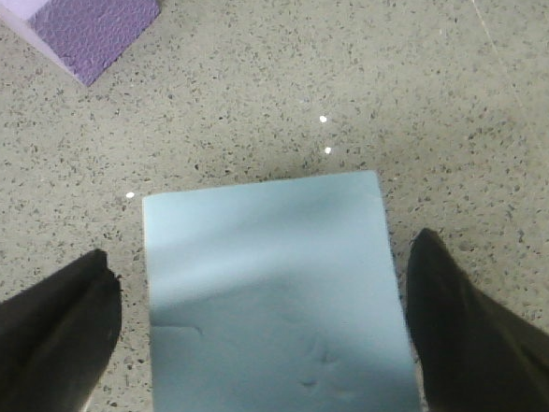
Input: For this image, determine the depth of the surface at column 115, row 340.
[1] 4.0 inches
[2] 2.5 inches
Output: 1
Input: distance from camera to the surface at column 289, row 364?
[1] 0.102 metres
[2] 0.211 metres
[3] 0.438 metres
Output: 1
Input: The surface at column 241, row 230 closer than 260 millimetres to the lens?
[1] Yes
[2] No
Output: 1
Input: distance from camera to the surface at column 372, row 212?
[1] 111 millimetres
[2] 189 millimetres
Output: 1
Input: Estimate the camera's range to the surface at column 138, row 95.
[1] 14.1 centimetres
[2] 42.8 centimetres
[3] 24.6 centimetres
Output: 3
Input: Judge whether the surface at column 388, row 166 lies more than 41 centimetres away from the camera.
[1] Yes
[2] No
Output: 2
